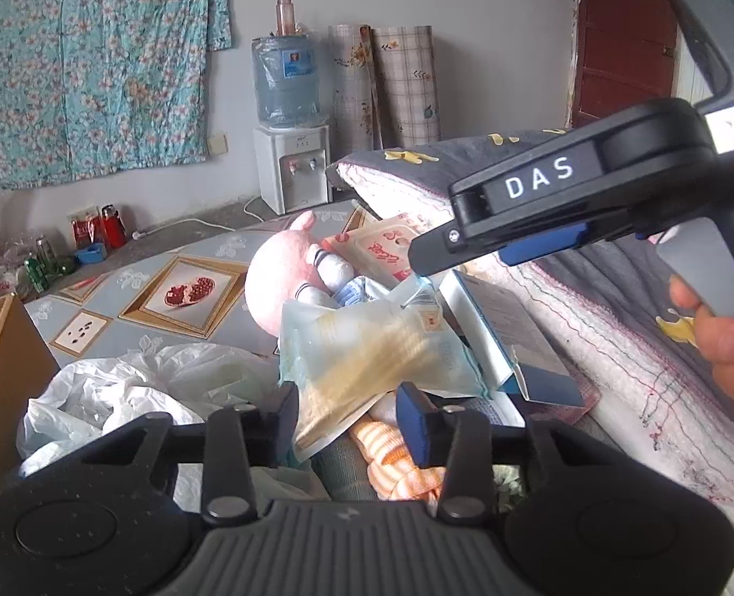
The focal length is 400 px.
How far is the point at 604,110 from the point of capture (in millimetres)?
2246

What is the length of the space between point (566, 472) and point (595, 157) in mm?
73

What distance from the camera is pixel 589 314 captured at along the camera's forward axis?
296mm

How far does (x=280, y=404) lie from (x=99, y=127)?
1.855 meters

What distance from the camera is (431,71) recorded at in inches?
66.19

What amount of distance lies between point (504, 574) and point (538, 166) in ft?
0.305

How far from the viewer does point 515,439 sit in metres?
0.092

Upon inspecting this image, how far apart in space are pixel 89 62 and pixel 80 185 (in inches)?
22.99

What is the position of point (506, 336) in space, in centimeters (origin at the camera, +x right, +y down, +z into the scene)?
(9.3, 2.5, 25.5)

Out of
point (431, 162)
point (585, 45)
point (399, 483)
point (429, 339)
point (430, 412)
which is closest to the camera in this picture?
point (430, 412)

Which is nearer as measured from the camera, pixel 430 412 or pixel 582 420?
pixel 430 412

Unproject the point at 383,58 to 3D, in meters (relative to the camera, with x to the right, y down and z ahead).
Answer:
(0.088, -1.092, 1.603)

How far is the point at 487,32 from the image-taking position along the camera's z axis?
1883 millimetres

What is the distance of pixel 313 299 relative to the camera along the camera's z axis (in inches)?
11.26

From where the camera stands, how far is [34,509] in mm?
45

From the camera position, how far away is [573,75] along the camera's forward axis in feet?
7.699

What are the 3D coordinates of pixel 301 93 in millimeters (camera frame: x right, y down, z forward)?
(-253, -812, 1437)

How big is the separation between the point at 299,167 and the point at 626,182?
1676 millimetres

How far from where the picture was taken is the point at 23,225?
4.580 feet

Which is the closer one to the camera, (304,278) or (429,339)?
(429,339)

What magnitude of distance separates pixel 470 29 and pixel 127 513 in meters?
2.421

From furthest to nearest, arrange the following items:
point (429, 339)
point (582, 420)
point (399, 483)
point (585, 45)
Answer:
1. point (585, 45)
2. point (582, 420)
3. point (429, 339)
4. point (399, 483)

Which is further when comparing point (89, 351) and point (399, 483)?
point (89, 351)
